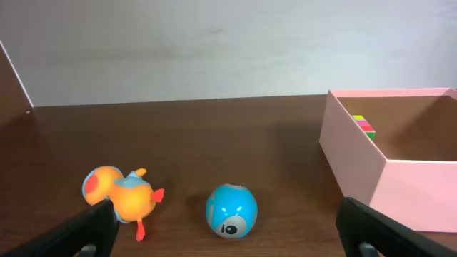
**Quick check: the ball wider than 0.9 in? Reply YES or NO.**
YES

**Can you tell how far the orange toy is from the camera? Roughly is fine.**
Approx. 11 in

